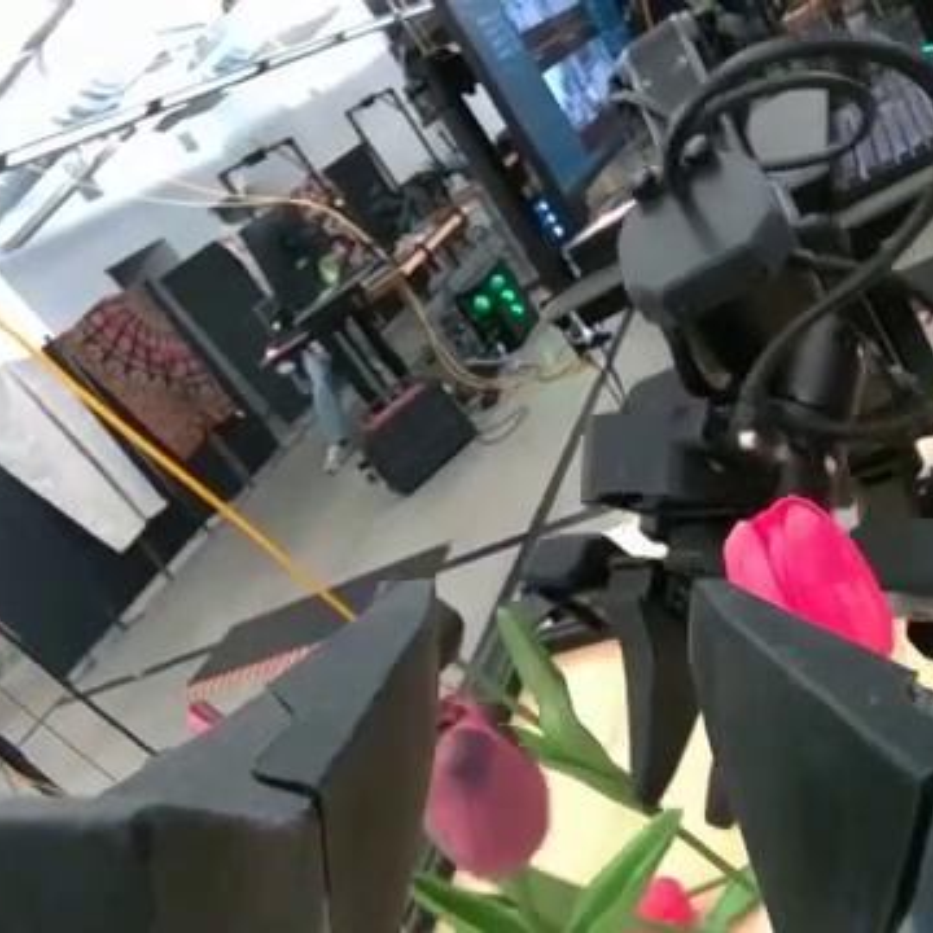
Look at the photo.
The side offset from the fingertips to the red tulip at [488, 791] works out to 1.4 cm left.
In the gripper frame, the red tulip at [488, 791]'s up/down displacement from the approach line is 9.0 cm down.
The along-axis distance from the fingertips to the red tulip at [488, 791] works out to 7.3 cm.
